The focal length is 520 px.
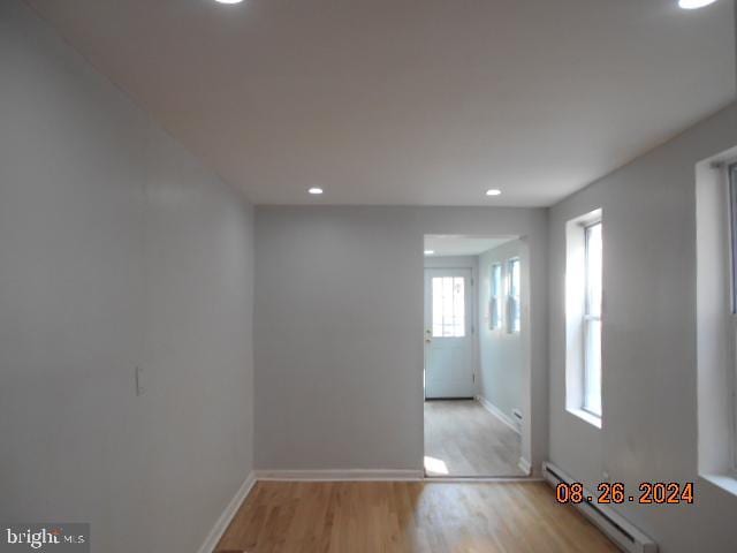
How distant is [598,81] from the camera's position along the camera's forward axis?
6.69 ft

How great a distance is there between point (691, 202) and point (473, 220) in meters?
2.30

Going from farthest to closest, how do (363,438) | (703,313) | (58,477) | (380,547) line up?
(363,438), (380,547), (703,313), (58,477)

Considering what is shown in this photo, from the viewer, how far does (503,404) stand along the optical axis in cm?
698

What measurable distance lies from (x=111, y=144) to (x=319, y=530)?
287cm

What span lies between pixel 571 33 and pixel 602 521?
3.15m

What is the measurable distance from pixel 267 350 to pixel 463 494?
6.88 ft

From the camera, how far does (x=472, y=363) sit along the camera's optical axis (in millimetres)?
8422

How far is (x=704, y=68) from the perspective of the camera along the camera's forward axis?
1933 millimetres

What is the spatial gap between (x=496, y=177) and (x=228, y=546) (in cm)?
307

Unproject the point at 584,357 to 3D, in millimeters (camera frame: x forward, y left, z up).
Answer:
(4215, -1762, -662)

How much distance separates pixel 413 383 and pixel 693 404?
8.17 ft

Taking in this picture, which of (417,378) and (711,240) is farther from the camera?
(417,378)

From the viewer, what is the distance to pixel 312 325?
4754 mm

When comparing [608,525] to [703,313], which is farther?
[608,525]

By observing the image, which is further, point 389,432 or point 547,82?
point 389,432

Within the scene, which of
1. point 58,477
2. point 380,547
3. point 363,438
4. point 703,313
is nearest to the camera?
point 58,477

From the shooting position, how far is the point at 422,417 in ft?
15.5

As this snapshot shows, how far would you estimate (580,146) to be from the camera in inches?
115

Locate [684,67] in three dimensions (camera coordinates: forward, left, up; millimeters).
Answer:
(1922, -1176, 778)

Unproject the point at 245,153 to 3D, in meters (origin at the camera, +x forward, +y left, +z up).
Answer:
(3.09, 0.73, 0.73)

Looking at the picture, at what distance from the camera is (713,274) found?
2.56 meters

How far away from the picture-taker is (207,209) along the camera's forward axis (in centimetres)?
338
